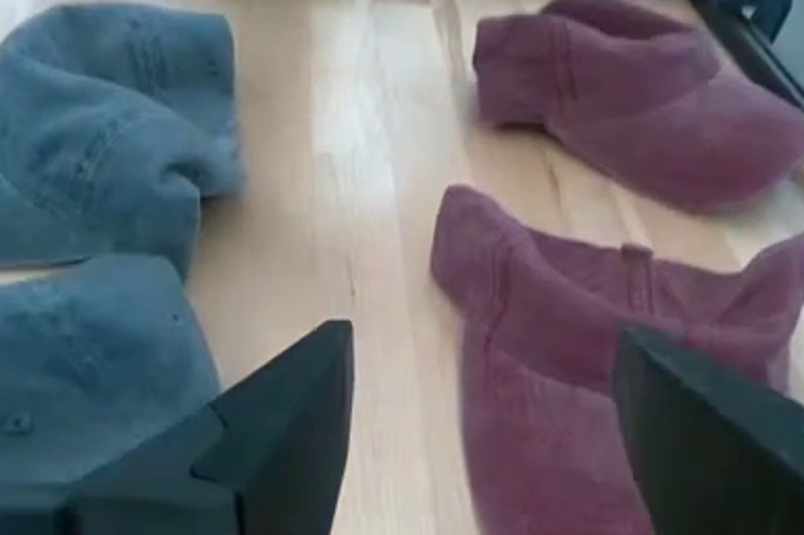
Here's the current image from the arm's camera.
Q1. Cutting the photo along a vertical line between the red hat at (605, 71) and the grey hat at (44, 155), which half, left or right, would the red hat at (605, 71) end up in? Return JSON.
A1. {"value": "right"}

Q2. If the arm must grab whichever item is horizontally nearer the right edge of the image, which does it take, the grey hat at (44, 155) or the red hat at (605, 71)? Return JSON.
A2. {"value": "the red hat"}

